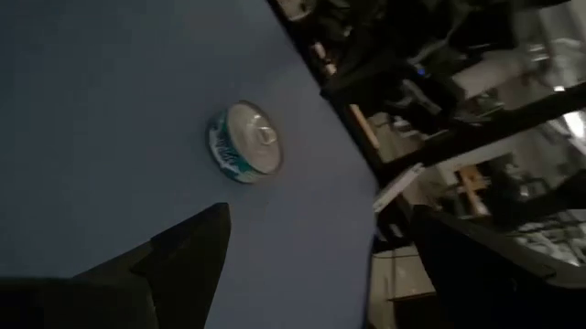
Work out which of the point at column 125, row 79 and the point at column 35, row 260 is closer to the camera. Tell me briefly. The point at column 35, row 260 is nearer.
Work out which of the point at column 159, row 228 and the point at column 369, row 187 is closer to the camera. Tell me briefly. The point at column 159, row 228 is nearer.
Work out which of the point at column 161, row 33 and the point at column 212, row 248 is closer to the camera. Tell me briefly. The point at column 212, row 248 is nearer.
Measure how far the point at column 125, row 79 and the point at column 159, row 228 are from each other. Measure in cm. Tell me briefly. approx 13.3 centimetres
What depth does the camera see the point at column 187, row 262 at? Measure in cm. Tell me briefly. Around 7.4 centimetres.
